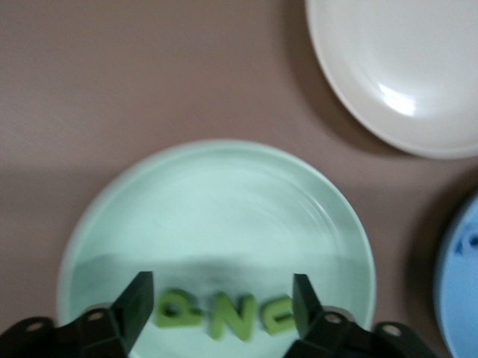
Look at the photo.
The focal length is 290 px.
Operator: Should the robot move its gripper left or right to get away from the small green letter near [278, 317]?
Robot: left
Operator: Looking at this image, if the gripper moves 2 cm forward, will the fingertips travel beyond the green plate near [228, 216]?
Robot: No
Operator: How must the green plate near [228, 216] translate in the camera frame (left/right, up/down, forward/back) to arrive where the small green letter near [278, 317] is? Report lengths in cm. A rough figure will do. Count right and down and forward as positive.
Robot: (+3, +7, +1)
